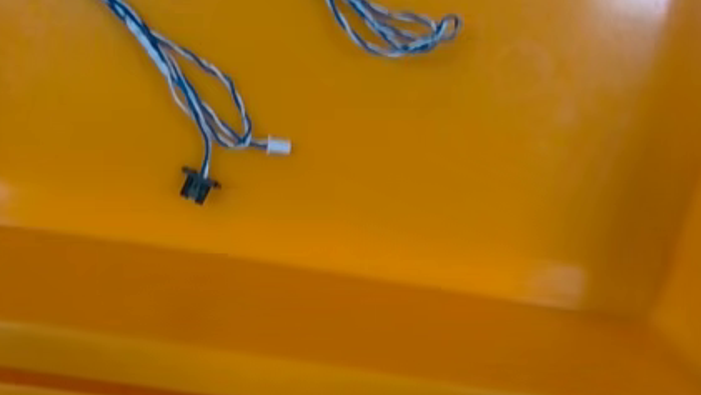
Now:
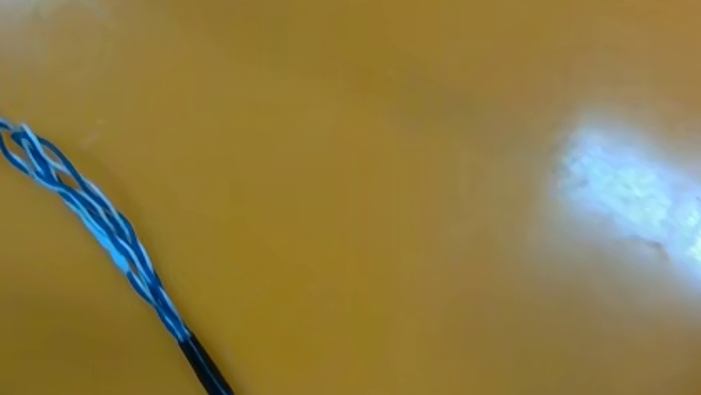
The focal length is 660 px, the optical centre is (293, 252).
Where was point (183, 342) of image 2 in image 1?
out of view
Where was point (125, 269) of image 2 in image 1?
out of view
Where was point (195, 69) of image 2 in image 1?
out of view
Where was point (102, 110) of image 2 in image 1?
out of view
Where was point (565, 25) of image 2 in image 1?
out of view
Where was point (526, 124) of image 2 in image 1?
out of view
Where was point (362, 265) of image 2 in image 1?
out of view
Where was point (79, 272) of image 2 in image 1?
out of view
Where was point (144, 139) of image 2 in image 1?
out of view
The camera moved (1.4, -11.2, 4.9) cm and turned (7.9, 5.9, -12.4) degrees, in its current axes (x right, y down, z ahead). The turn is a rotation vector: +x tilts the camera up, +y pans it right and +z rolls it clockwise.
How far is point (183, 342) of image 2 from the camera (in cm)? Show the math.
Match in image 1: out of view, so can't triangulate
Estimated depth ≈ 16.5 cm
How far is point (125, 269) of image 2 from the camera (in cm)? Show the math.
Match in image 1: out of view, so can't triangulate
Estimated depth ≈ 16.1 cm
